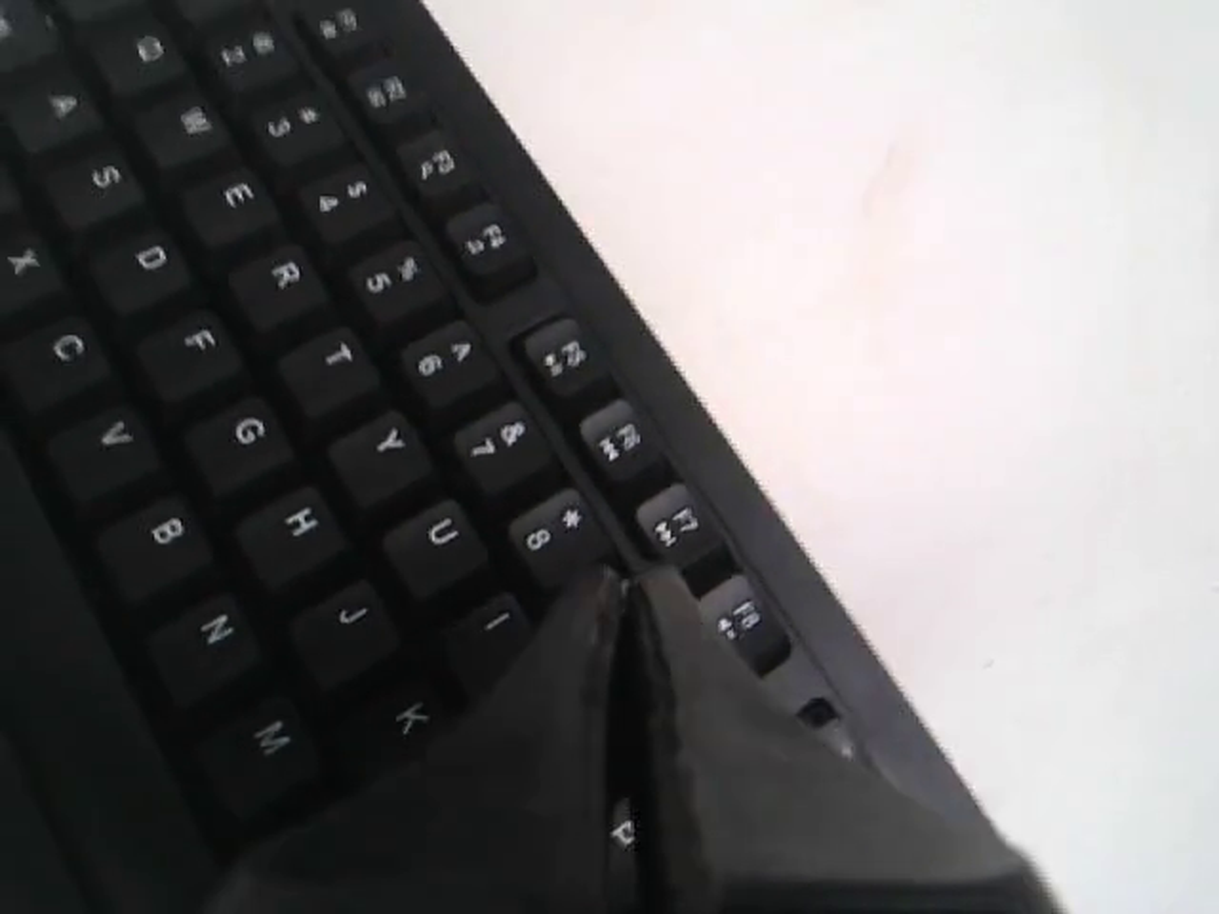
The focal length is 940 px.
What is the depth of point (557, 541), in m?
0.164
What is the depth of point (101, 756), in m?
0.145
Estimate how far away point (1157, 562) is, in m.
0.210
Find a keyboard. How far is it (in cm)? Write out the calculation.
Pixel: (332, 417)
Edge pixels: (61, 542), (604, 274)
Apparent size = sqrt((604 - 61)**2 + (542 - 274)**2) = 606 px
Physical size ~ 10.6 cm
Depth = focal length * physical size / apparent size = 940 * 10.6 / 606 = 16.4 cm
